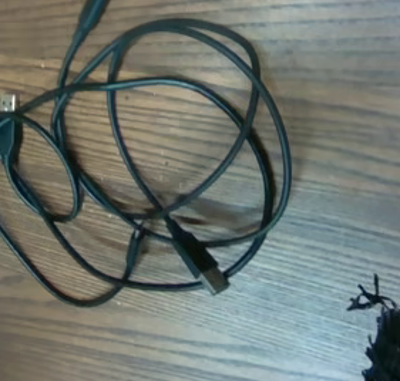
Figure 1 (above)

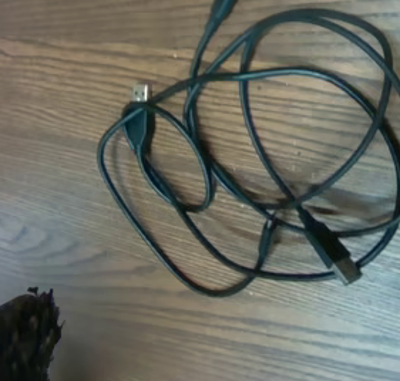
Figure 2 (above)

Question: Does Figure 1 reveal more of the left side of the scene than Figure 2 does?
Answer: no

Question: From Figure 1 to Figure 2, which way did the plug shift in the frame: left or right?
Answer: right

